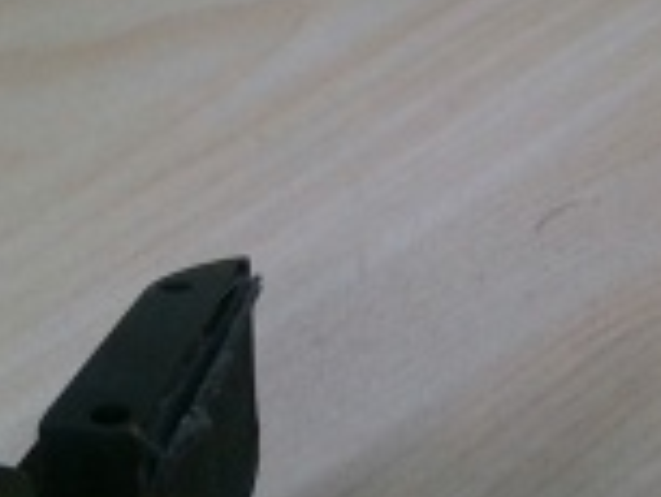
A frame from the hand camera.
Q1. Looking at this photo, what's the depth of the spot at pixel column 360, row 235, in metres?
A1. 0.145 metres.

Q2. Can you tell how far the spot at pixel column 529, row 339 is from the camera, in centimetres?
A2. 13.5 centimetres.

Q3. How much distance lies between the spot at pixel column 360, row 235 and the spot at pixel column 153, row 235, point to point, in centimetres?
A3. 3.1 centimetres.

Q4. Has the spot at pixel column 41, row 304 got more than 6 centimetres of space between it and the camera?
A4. Yes.

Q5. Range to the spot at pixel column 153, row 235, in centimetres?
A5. 14.5 centimetres.

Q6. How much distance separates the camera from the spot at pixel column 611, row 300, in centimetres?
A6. 13.8 centimetres.

